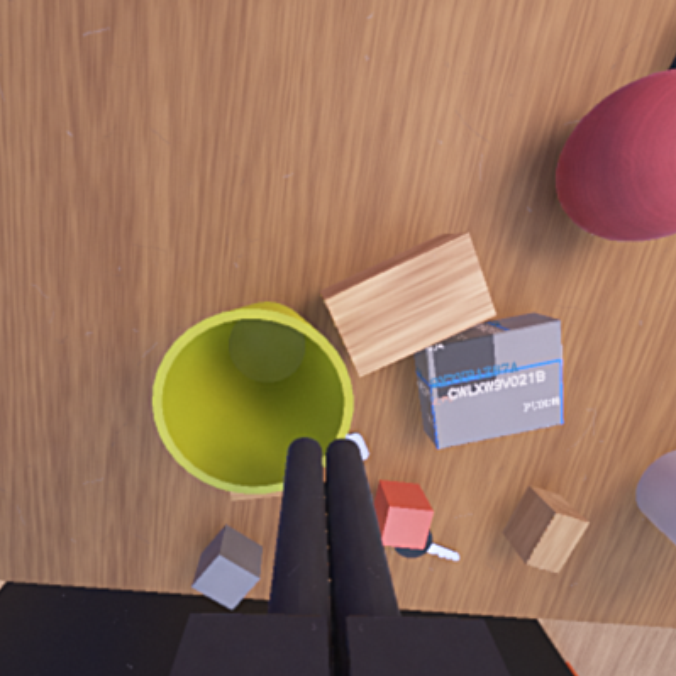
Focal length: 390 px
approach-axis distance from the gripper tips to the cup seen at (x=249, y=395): 7.9 cm
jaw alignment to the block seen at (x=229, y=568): 5.1 cm to the left / 11.1 cm down
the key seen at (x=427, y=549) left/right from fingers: 7.2 cm to the right
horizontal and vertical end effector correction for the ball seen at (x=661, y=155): 12.4 cm to the right / 10.0 cm up
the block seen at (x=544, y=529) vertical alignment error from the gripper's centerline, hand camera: 9.2 cm down
